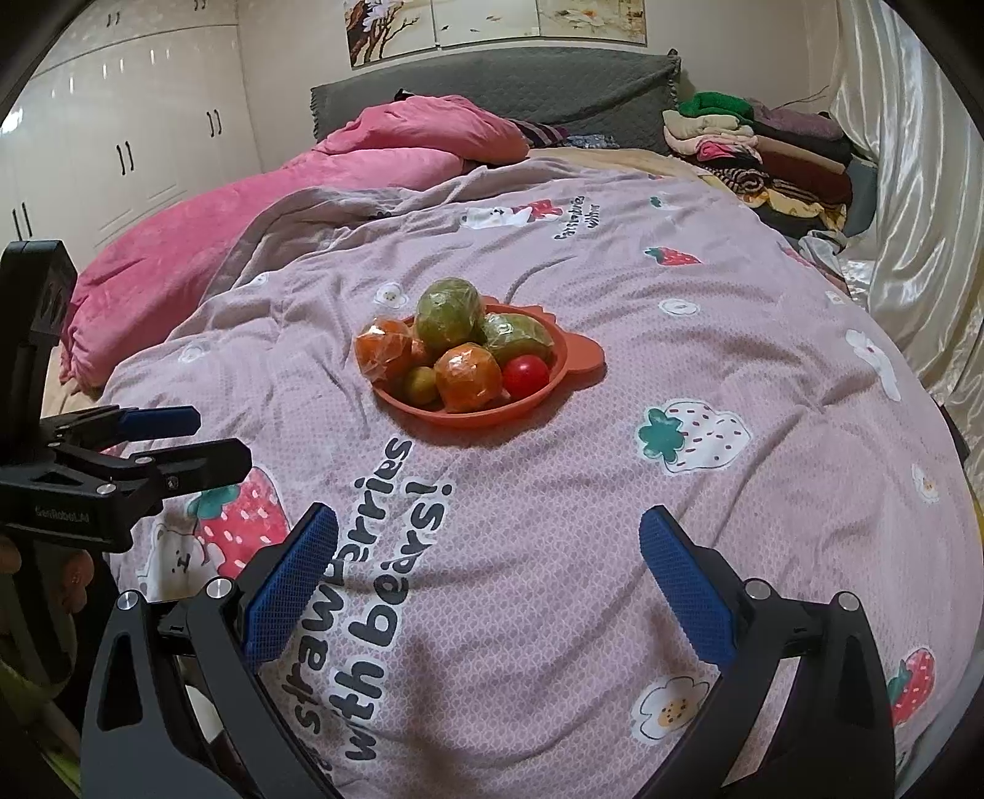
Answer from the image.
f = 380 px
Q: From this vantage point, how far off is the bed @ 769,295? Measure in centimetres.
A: 28.3 centimetres.
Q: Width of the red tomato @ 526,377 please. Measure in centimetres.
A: 3.0 centimetres.
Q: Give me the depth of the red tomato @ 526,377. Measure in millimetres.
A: 224 millimetres.
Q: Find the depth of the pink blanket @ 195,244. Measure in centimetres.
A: 38.3 centimetres.
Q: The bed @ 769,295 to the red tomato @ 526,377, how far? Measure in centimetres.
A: 27.6 centimetres.
